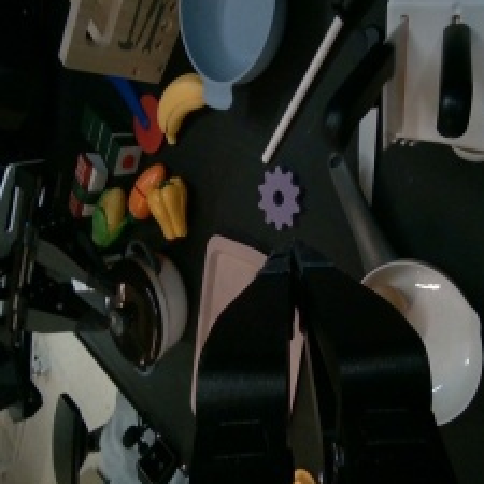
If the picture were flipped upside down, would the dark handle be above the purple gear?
no
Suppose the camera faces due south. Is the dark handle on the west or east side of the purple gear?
west
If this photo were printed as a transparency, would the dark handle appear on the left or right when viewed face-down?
left
